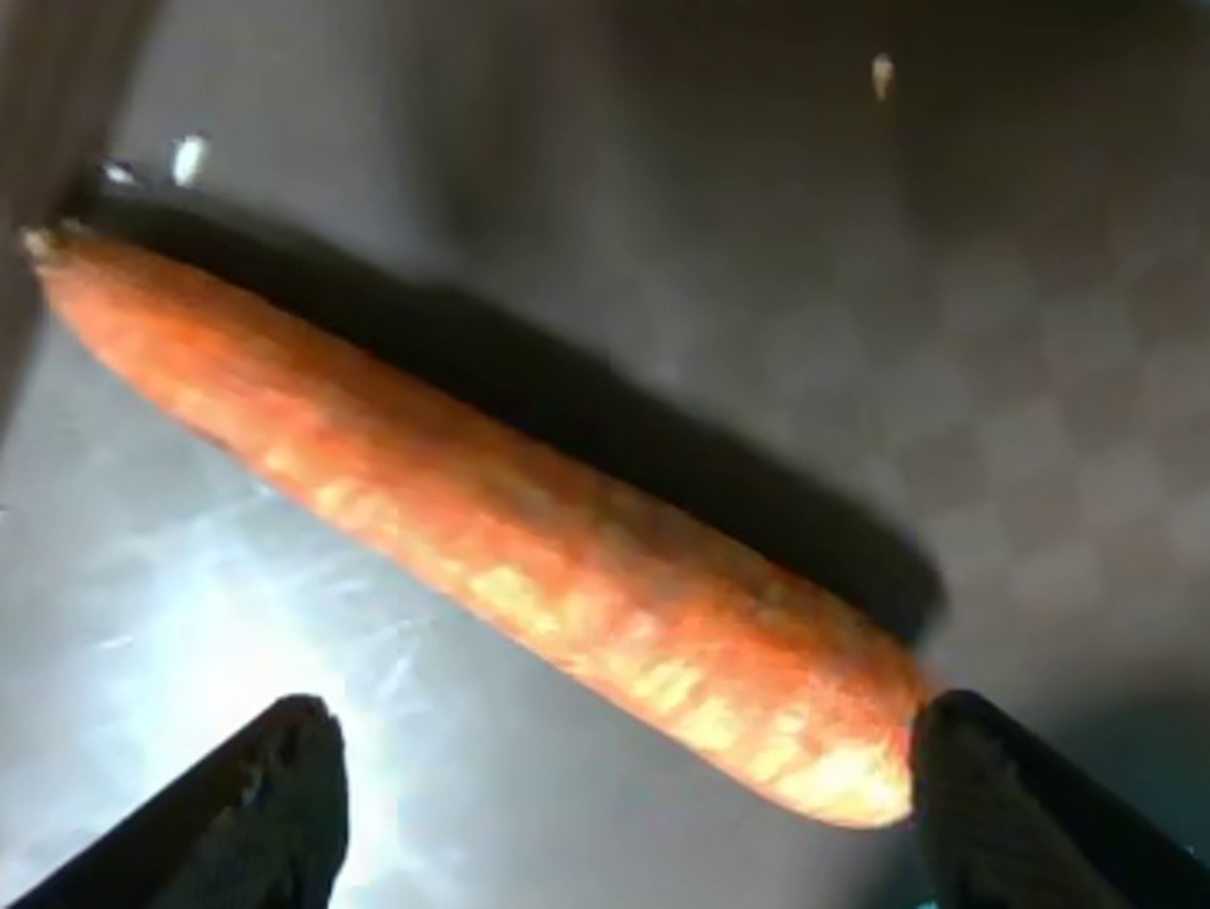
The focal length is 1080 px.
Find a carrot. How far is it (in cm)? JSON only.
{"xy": [658, 612], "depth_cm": 13.3}
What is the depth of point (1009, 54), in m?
0.139
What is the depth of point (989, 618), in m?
0.163
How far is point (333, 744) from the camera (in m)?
0.095
